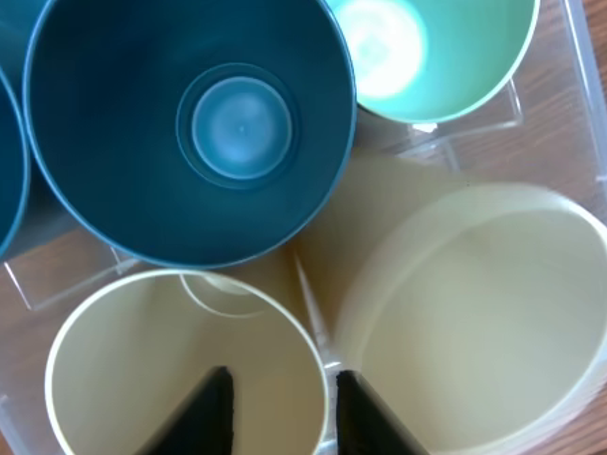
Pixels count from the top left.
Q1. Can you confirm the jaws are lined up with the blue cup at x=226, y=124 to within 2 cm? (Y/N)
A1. N.

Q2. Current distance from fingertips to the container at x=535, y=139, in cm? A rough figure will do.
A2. Looks like 27 cm.

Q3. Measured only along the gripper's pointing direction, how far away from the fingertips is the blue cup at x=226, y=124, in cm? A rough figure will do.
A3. It's 19 cm.

